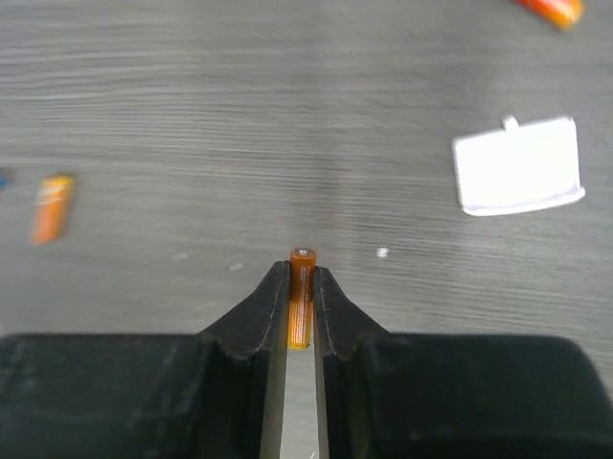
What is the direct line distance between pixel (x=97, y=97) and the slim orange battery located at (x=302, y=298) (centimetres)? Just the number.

16.4

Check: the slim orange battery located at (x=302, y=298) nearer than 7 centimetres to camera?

No.

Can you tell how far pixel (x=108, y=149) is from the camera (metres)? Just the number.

0.209

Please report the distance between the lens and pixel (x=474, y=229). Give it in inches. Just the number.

7.0

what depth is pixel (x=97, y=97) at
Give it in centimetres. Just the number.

20.4

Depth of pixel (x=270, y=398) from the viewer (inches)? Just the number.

2.8

